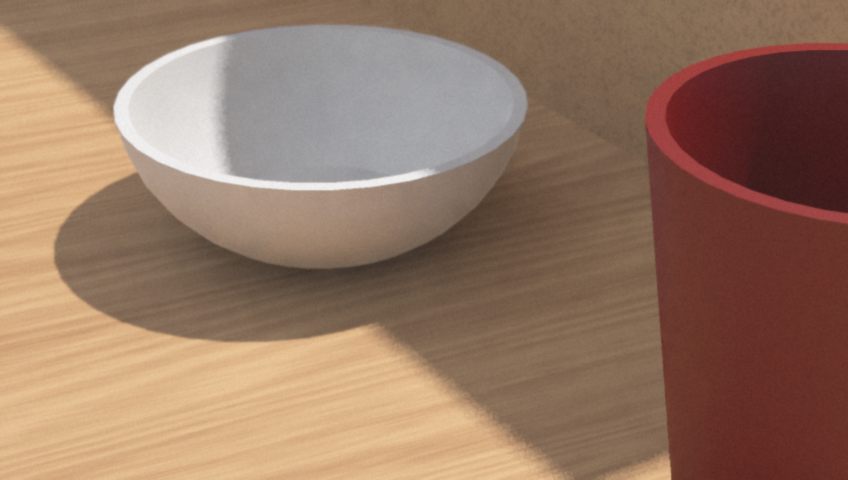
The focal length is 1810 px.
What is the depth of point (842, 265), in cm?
24.4
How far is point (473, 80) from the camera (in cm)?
41.8
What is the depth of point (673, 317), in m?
0.27
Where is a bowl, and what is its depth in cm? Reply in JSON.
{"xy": [321, 135], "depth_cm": 43.3}
